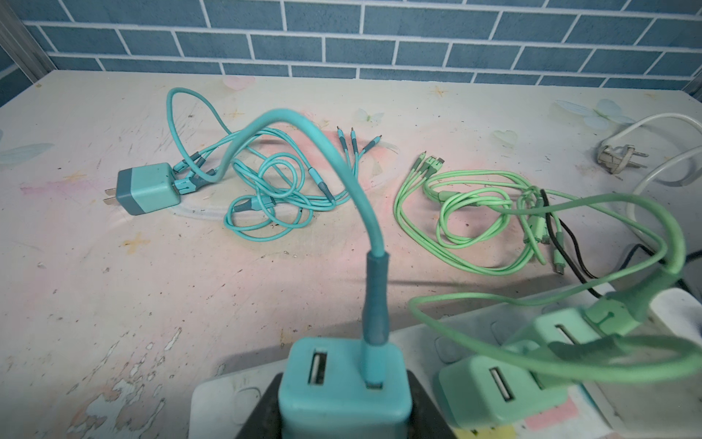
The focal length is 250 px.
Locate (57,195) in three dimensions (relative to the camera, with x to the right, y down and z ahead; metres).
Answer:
(-0.304, -0.046, 0.264)

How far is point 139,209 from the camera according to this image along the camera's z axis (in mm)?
244

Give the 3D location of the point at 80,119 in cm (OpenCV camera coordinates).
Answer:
(-36.0, -15.8, 34.1)

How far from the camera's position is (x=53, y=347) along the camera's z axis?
181 millimetres

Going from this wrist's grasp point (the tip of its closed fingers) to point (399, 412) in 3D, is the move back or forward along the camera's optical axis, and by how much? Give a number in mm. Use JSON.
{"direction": "back", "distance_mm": 23}

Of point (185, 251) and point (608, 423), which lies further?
point (185, 251)

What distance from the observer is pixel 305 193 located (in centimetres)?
27.3

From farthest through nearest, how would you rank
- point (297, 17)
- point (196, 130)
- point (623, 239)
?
point (297, 17)
point (196, 130)
point (623, 239)

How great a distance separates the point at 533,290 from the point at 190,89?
0.521 m

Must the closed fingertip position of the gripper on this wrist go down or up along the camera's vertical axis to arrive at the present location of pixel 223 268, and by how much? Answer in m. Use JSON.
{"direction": "up", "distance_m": 0.027}

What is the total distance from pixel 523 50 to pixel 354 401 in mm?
592

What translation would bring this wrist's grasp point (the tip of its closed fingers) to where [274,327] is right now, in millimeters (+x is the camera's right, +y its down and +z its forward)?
(-51, 13, 98)

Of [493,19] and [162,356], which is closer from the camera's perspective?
[162,356]

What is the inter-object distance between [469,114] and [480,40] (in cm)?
14.9

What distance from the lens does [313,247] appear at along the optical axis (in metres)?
0.234

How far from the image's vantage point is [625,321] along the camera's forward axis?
0.354 ft

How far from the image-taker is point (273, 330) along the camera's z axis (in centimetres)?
19.1

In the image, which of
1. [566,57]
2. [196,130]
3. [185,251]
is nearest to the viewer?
[185,251]

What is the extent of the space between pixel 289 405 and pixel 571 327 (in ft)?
0.454

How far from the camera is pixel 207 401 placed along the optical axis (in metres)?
0.138

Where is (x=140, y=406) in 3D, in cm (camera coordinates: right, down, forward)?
(-13.3, 10.2, 16.2)

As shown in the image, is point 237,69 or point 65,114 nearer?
point 65,114

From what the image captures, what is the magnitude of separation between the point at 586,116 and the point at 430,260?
15.43 inches

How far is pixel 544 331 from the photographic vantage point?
0.120 metres

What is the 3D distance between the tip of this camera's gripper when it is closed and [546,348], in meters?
0.088

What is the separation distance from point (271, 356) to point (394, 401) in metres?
0.133

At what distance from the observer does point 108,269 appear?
0.710 ft
